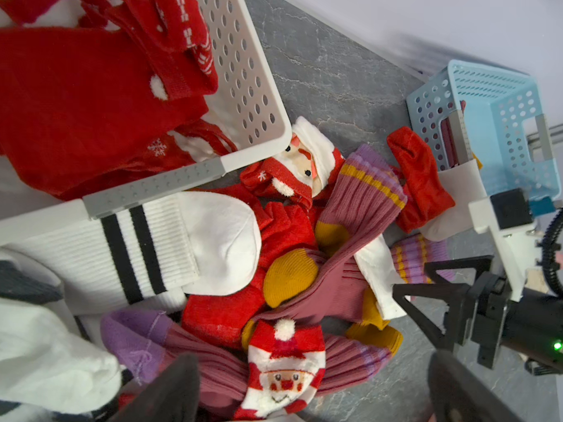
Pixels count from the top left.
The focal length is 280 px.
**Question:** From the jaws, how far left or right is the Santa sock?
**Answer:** 2cm to the left

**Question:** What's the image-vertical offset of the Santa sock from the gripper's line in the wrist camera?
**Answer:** 14cm down

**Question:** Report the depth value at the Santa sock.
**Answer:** 24cm

